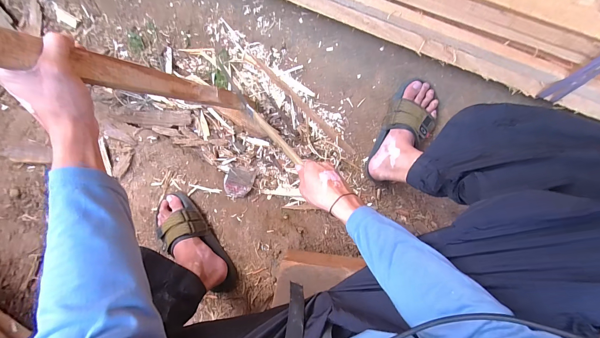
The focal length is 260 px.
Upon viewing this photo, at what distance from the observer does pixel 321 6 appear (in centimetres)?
53.8

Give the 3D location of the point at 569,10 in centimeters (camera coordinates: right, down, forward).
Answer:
(40.6, -23.8, 39.6)

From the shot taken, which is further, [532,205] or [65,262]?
[532,205]

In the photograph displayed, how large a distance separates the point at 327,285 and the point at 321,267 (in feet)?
0.125

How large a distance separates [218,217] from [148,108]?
14.42 inches

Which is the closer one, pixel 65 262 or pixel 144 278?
pixel 65 262

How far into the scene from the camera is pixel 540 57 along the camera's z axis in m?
0.458

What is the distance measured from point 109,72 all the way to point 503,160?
555 mm

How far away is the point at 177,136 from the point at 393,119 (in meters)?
0.561

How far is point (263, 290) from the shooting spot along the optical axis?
2.119 ft

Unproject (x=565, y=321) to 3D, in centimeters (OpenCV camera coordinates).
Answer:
(29.6, 17.0, 29.3)

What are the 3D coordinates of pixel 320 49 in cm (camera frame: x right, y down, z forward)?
(5.0, -29.3, 64.7)

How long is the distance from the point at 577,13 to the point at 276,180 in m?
0.642

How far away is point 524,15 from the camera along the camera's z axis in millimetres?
404

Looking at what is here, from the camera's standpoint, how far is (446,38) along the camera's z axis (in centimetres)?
49.1

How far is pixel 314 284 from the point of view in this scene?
1.750 feet

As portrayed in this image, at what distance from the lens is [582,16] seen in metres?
0.393

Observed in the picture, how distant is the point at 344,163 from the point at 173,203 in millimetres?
453

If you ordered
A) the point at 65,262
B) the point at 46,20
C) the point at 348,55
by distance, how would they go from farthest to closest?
the point at 46,20, the point at 348,55, the point at 65,262

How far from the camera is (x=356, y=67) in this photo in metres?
0.642

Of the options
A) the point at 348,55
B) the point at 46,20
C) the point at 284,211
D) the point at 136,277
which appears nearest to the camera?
the point at 136,277

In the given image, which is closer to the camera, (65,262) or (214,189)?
(65,262)

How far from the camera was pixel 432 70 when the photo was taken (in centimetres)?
61.7
